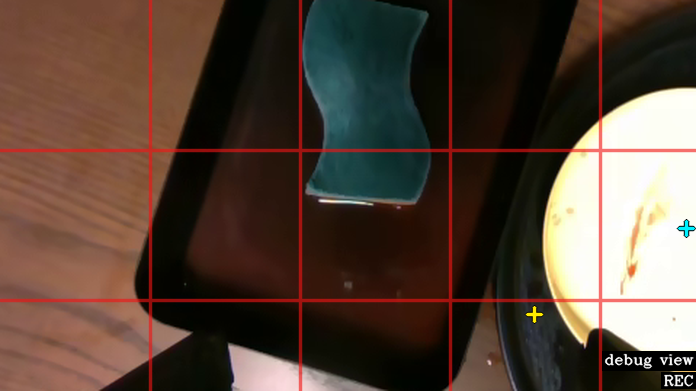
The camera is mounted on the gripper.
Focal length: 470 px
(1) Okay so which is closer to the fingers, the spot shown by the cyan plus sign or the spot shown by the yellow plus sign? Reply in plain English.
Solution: The nearer one: the spot shown by the yellow plus sign.
